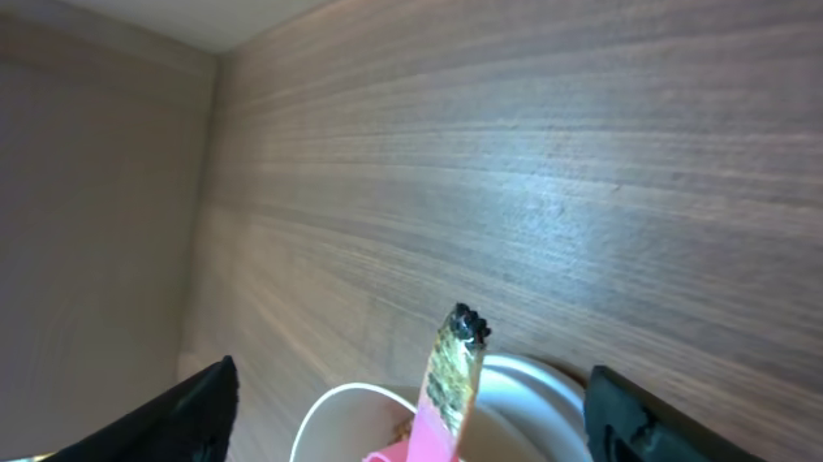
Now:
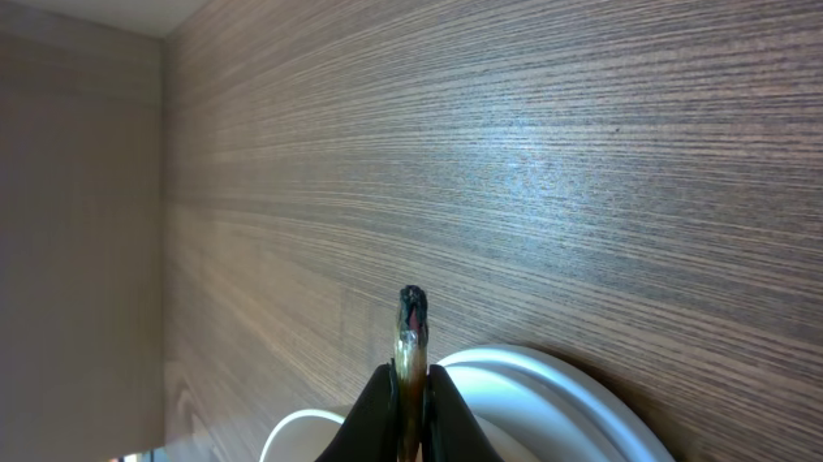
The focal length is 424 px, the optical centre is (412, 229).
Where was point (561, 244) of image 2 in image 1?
[566, 275]
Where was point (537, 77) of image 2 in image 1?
[557, 138]
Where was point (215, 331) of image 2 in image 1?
[238, 326]
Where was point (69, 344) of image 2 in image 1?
[96, 325]
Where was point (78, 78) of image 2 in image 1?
[140, 83]
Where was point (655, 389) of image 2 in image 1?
hidden
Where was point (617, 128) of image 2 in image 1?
[618, 187]
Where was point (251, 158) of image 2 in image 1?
[295, 172]
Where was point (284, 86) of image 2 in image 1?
[334, 114]
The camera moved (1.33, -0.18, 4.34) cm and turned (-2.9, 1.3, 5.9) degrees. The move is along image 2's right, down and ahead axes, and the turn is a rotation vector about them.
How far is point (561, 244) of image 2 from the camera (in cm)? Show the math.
Same point in image 1: (566, 275)
Lens distortion: small
With the camera's turn undone = (566, 275) rotated by (2.9, -1.3, -5.9) degrees = (557, 238)
Parallax in y = 238 - 244 = -6 px, too small to triangulate
Depth by eye ≈ 18.6 cm
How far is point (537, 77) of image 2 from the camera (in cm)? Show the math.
Same point in image 1: (557, 138)
Lens distortion: small
With the camera's turn undone = (557, 138) rotated by (2.9, -1.3, -5.9) degrees = (537, 102)
Parallax in y = 102 - 77 = 25 px
Pixels from centre = 102 - 229 = -127 px
Depth = (focal length · move down - pixels from centre · move ahead) / parallax = (424 · (-0.18) - (-127) · 4.34) / 25 = (-76.32 - (-551.18)) / 25 = 474.86 / 25 = 19.0 cm
